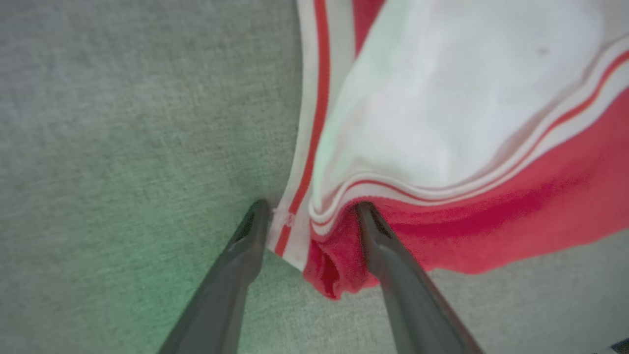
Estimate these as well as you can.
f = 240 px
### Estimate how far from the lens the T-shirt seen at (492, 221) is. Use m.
0.101 meters

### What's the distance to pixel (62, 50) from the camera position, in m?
0.075 meters

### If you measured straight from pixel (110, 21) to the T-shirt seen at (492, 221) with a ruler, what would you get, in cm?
16.2 centimeters

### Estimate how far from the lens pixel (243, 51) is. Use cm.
7.9 centimeters

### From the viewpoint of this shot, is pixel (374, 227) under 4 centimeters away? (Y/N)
N

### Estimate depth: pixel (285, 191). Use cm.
8.9 centimeters

